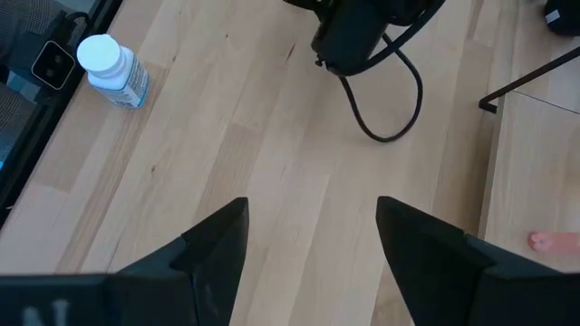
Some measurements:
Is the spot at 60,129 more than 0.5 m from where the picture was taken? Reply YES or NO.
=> NO.
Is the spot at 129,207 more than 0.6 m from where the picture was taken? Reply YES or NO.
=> NO.
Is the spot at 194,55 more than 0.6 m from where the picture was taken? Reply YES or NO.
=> NO.
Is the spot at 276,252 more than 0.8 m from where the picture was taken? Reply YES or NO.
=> NO.
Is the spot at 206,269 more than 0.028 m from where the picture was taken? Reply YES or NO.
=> YES.
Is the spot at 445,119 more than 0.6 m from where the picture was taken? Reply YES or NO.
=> NO.
